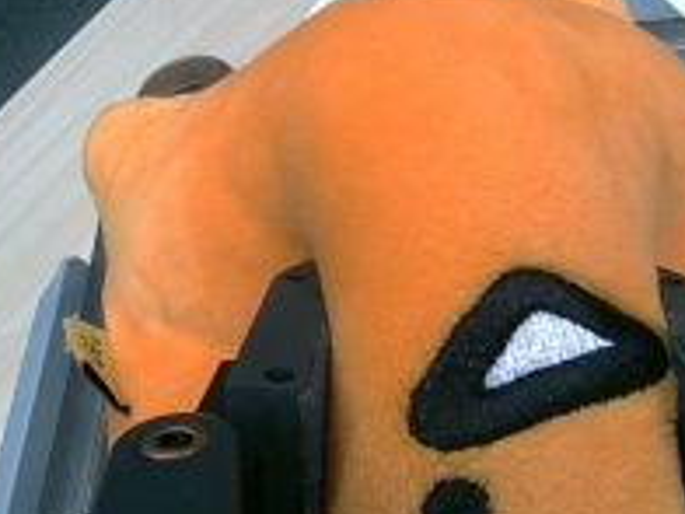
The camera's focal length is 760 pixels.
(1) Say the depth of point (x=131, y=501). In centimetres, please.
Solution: 6.4 centimetres.
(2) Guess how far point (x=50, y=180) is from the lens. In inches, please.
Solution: 14.2 inches.
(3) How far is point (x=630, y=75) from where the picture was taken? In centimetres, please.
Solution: 10.2 centimetres.
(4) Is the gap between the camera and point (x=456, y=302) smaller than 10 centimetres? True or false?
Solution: True.
